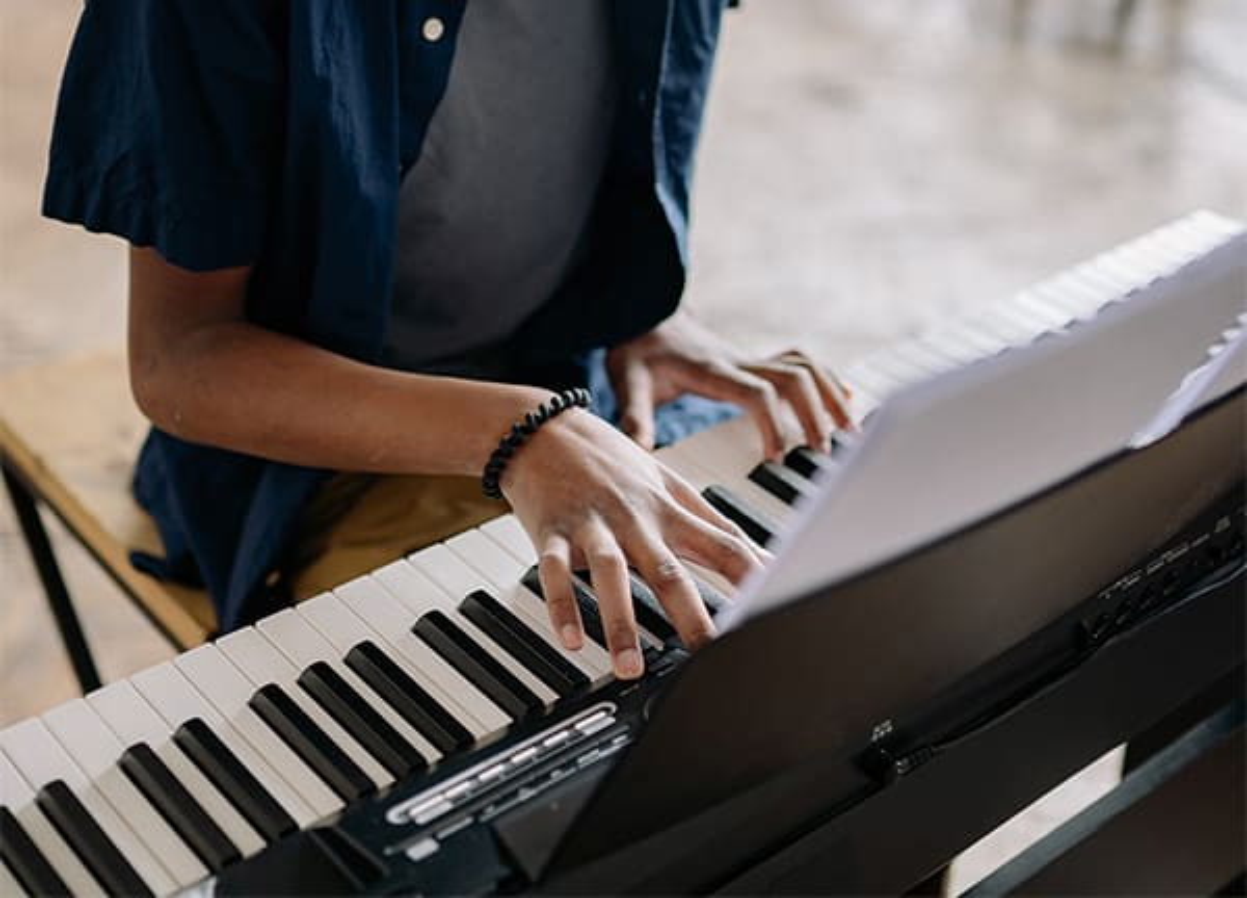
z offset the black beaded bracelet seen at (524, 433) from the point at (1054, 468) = 273 mm
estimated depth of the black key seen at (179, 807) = 1187 mm
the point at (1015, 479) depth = 1052 mm
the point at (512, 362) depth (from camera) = 1656 mm
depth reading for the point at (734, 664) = 1056 mm
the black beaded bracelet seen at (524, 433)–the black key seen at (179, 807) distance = 269 mm
